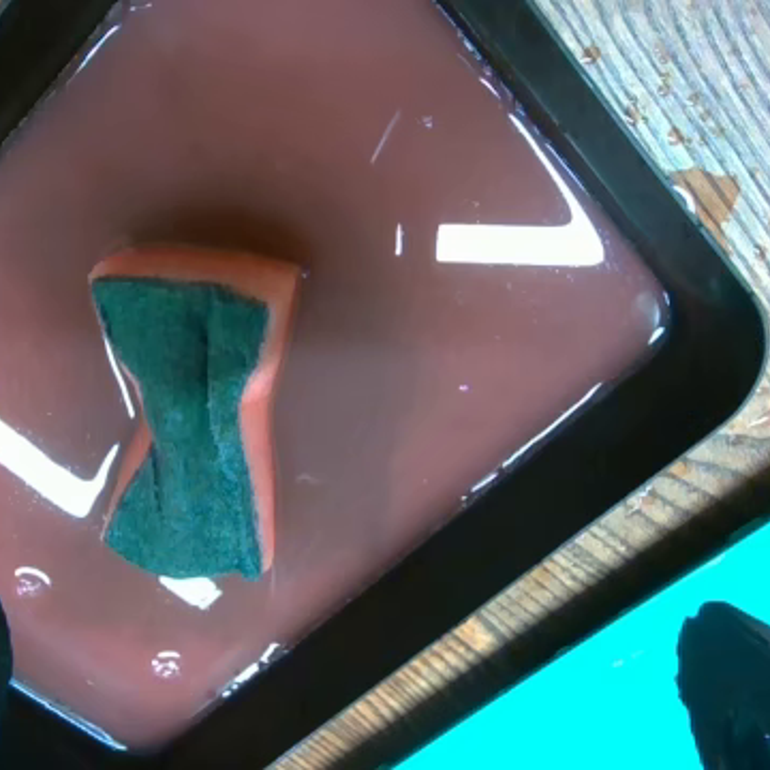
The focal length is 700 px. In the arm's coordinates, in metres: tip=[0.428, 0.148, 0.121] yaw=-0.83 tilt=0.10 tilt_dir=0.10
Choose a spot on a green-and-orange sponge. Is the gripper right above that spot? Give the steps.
Green-and-orange sponge: pixel (195, 428)
Going straight down, the gripper lands at: (320, 351)
Gap right in the picture ~ -0.035 m
Gap up in the picture ~ -0.013 m
Picture right, in the arm's axes = (cos(yaw), sin(yaw)) = (cos(-0.83), sin(-0.83)) = (0.675, -0.738)
Picture up, in the arm's axes = (-sin(yaw), cos(yaw)) = (0.738, 0.675)
Move = gap right * picture right + gap up * picture up = -0.035 * (0.675, -0.738) + (-0.013) * (0.738, 0.675) = (-0.033, 0.017) m
Goal = tip + move = (0.428, 0.148) + (-0.033, 0.017) = (0.395, 0.165) m
Distance to move = sqrt((-0.033)**2 + 0.017**2) = 0.037 m
Lined up (within 0.02 m)? 0.037 >= 0.02, so no
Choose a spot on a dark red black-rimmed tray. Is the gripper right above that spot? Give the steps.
Dark red black-rimmed tray: pixel (599, 236)
Going straight down, the gripper lands at: (320, 351)
Gap right in the picture ~ 0.080 m
Gap up in the picture ~ 0.035 m
Picture right, in the arm's axes = (cos(yaw), sin(yaw)) = (cos(-0.83), sin(-0.83)) = (0.675, -0.738)
Picture up, in the arm's axes = (-sin(yaw), cos(yaw)) = (0.738, 0.675)
Move = gap right * picture right + gap up * picture up = 0.080 * (0.675, -0.738) + 0.035 * (0.738, 0.675) = (0.080, -0.035) m
Goal = tip + move = (0.428, 0.148) + (0.080, -0.035) = (0.508, 0.113) m
Distance to move = sqrt(0.080**2 + (-0.035)**2) = 0.087 m
Lined up (within 0.02 m)? 0.087 >= 0.02, so no
